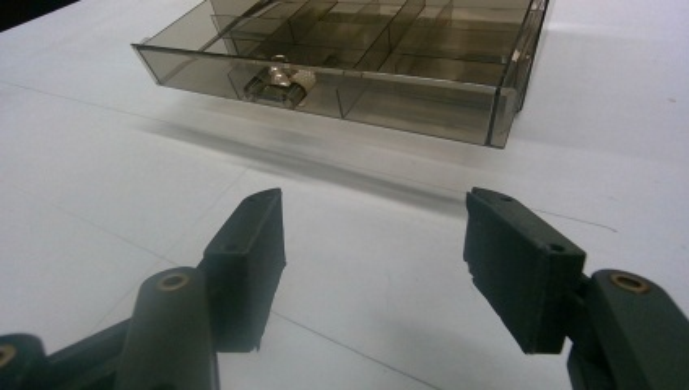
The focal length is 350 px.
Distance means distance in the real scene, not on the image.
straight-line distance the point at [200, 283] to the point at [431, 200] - 13.4 centimetres.
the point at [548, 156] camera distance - 19.0 centimetres.
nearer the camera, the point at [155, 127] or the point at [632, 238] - The point at [632, 238].
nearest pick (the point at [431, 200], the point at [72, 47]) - The point at [431, 200].
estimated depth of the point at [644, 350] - 5.0 centimetres.
